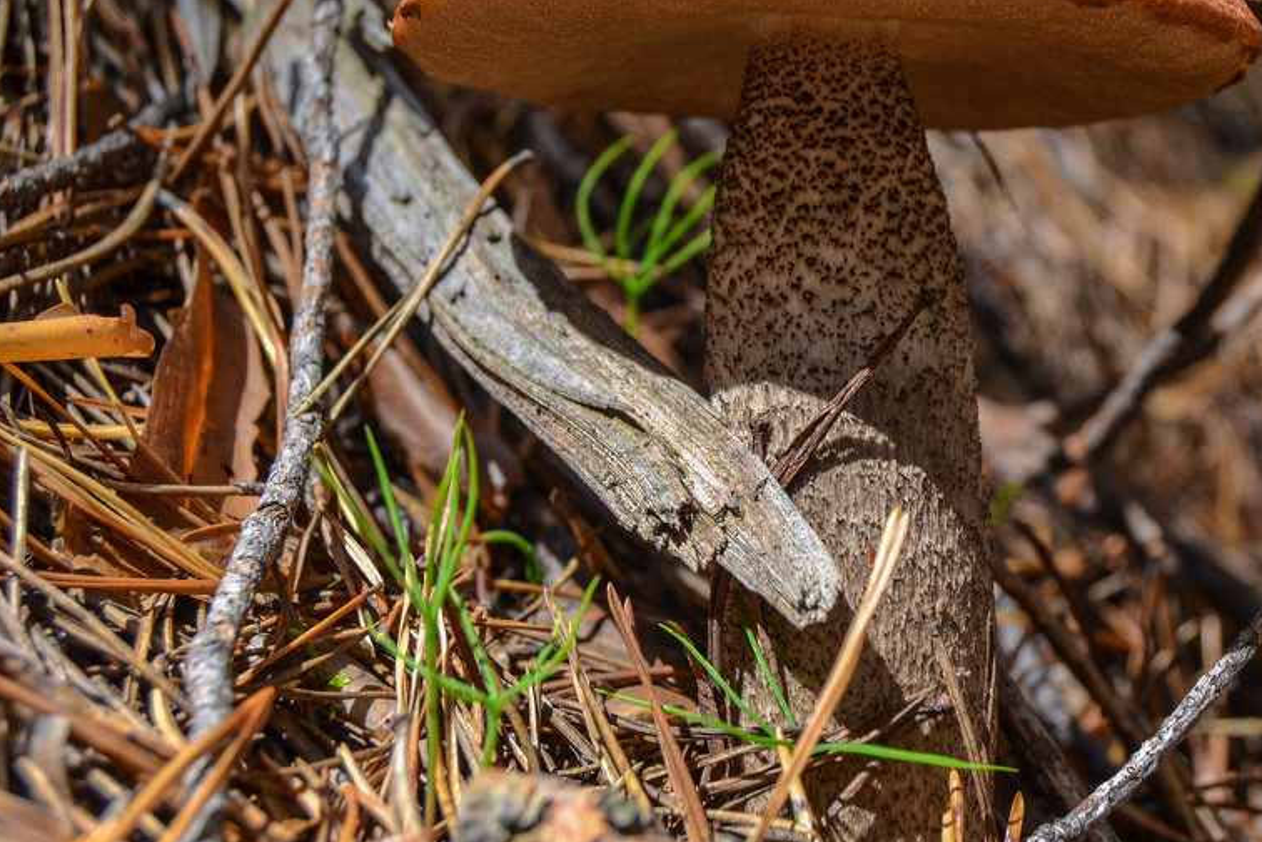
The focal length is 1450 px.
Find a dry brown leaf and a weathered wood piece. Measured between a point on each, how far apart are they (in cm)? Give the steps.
Dry brown leaf: at (207, 393), depth: about 19.6 cm
Weathered wood piece: at (488, 268), depth: about 20.1 cm
Gap across the image: about 4.0 cm
Depth gap = 20.1 - 19.6 = 0.5 cm
Distance = sqrt(gap across the image^2 + depth gap^2) = sqrt(4.0^2 + 0.5^2) = 4.0 cm
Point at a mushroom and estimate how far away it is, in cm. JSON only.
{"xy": [835, 166], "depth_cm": 19.3}
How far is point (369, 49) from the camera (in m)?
0.228
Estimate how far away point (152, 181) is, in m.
0.214
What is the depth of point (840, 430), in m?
0.184
